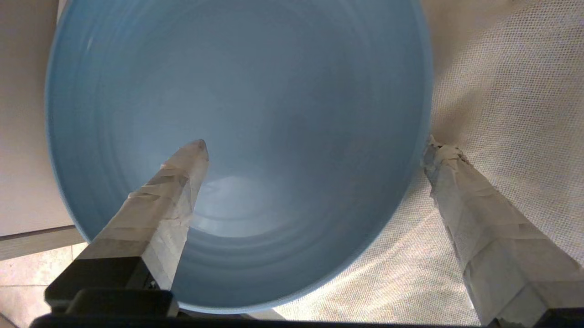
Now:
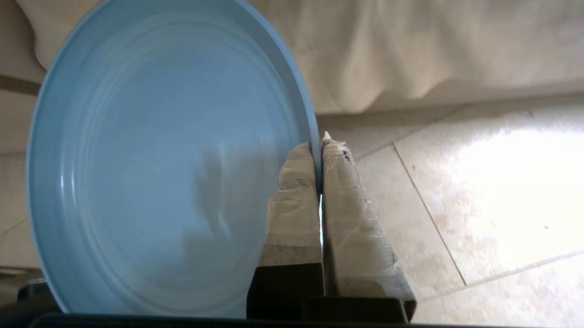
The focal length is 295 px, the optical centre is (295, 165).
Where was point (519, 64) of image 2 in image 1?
out of view
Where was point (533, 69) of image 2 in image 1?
out of view
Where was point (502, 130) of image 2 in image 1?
out of view
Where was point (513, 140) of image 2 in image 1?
out of view
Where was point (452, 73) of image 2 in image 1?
out of view
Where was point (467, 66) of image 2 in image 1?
out of view
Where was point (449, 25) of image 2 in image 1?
out of view
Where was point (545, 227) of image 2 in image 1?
out of view
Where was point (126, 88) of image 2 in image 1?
out of view
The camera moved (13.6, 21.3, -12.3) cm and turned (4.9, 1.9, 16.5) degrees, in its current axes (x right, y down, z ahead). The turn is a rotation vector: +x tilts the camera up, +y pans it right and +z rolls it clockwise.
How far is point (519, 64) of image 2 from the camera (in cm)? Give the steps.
In image 1: out of view, so can't triangulate
Estimated depth: about 26.4 cm
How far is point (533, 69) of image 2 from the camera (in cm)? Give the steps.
In image 1: out of view, so can't triangulate
Estimated depth: about 27.3 cm
